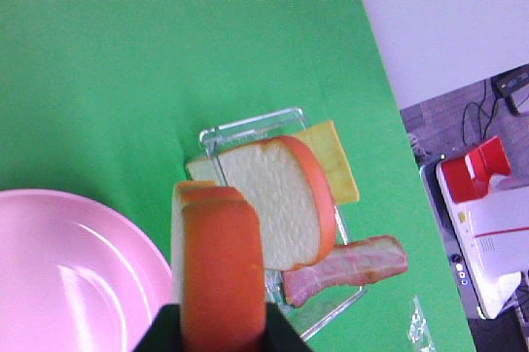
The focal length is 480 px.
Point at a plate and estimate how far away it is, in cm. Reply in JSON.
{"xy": [37, 287], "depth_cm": 32.2}
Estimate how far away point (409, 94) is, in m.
0.849
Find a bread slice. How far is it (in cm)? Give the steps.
Location: (277, 172)
Edges: (259, 141), (314, 263)
Apparent span = √((314 − 259)² + (263 − 141)²) = 134 px
Actual span ≈ 9.4 cm
Distance = focal length × actual span / apparent span = 480 × 9.4 / 134 = 33.7 cm
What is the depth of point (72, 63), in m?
0.373
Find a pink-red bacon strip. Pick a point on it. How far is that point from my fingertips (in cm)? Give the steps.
Where the fingertips would meet: pixel (215, 338), depth ≈ 12.1 cm
Pink-red bacon strip: pixel (371, 260), depth ≈ 45.4 cm
Ahead = object depth − fingertip depth = 45.4 − 12.1 = 33.3 cm
Right of the fingertips ≈ 14.7 cm
Down from the fingertips ≈ 1.4 cm
Distance = √(ahead² + right² + down²) = √(33.3² + 14.7² + 1.4²) = 36.4 cm
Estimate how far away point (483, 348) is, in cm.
227.5
